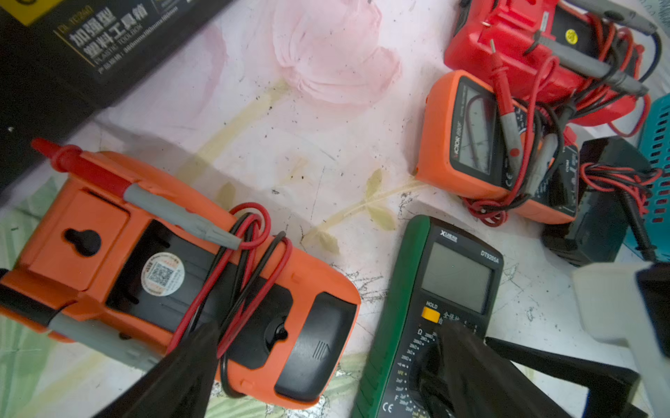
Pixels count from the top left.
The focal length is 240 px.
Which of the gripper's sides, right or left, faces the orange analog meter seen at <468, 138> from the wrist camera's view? Right
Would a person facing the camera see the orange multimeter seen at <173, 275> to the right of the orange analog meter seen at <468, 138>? Yes
